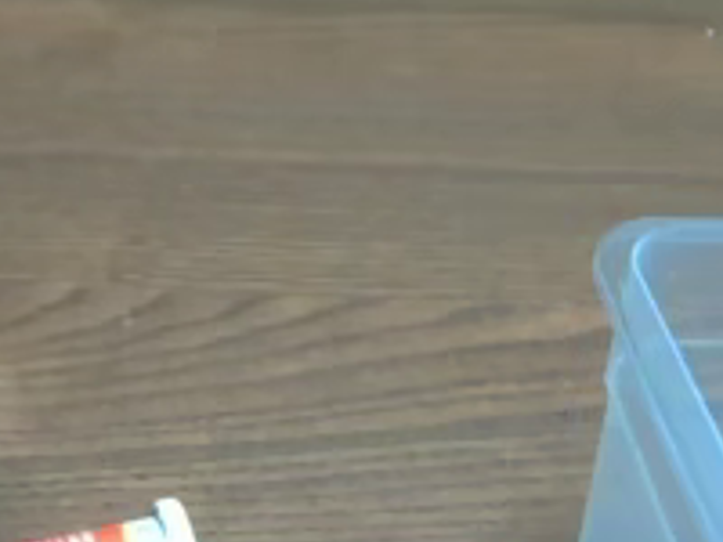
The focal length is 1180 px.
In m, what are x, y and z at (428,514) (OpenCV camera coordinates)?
(0.017, 0.066, 0.334)

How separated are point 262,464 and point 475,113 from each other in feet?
0.79

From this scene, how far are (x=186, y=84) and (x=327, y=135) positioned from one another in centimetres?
7.4

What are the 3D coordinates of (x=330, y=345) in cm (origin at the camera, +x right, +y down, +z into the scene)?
(-1.1, 2.3, 38.9)

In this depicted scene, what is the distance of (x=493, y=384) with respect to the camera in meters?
0.38

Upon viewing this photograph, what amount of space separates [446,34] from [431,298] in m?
0.23

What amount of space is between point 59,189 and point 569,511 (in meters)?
0.22

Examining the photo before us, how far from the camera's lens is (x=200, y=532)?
0.32 meters

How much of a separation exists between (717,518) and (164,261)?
247 mm

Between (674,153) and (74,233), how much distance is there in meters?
0.26

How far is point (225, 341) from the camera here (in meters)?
0.38

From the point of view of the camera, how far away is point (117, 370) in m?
0.37

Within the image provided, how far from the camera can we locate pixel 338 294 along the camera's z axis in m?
0.41

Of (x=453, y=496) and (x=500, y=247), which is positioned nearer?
(x=453, y=496)

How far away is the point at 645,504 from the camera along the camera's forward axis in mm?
261

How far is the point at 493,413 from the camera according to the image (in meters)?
0.37

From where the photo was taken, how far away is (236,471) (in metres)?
0.34

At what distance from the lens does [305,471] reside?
342mm

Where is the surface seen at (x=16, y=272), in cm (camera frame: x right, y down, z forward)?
(-12.1, 0.1, 40.0)
